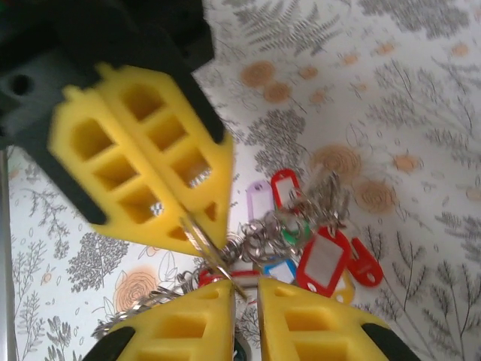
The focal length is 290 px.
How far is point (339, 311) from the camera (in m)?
0.068
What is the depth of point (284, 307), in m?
0.070
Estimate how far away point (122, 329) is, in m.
0.063
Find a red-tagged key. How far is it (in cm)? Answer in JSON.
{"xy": [364, 268], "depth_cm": 19.2}
